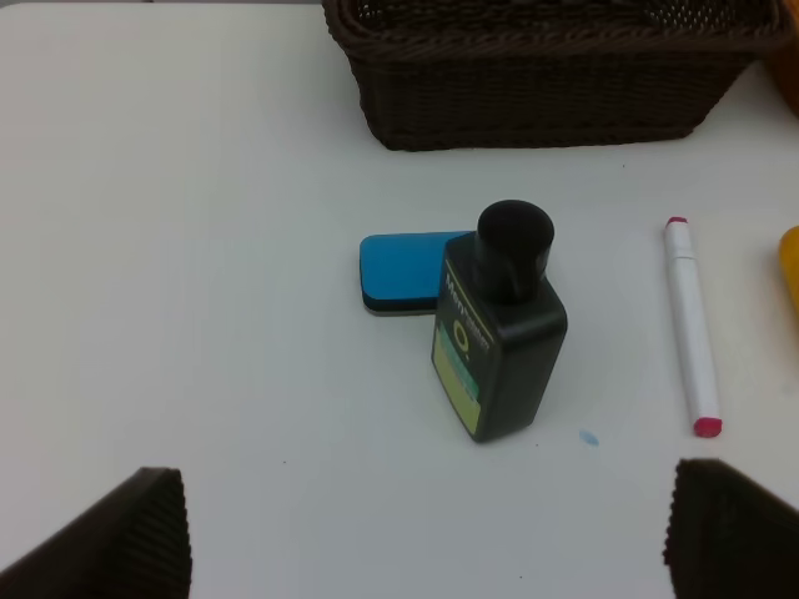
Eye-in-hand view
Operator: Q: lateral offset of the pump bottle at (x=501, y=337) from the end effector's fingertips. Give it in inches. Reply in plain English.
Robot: 1.5 in right or so.
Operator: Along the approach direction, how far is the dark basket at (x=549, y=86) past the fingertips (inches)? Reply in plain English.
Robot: 15.4 in or so.
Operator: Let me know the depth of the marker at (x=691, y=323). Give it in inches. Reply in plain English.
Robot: Roughly 17.2 in from the viewpoint.
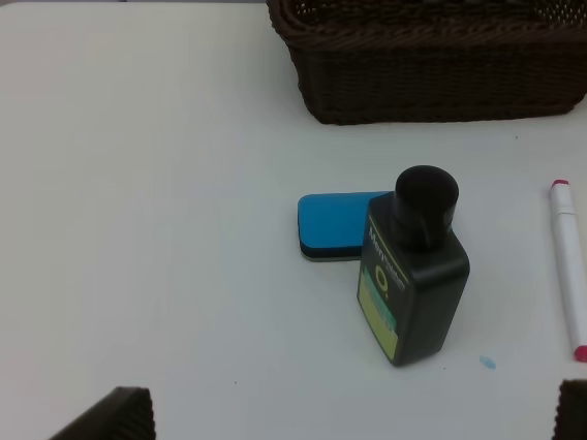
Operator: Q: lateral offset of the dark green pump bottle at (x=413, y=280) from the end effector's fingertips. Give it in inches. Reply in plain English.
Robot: 1.5 in right or so.
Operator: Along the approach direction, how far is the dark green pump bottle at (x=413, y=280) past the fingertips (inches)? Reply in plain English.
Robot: 7.4 in or so.
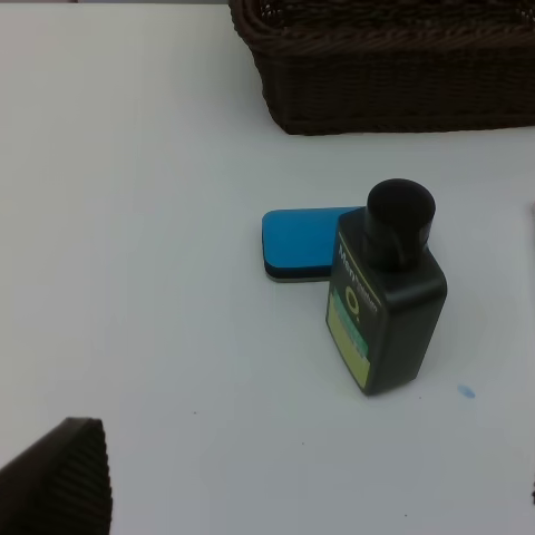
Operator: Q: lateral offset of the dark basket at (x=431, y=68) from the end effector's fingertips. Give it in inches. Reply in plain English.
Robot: 3.4 in right or so.
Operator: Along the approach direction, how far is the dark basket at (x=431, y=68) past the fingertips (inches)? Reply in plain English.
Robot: 15.1 in or so.
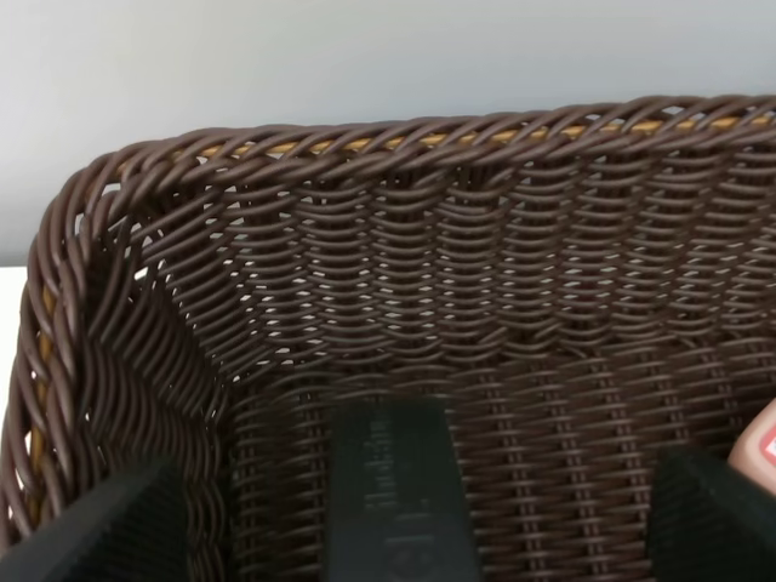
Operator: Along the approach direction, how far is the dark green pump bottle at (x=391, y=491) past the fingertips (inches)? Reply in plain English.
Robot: 1.6 in or so.
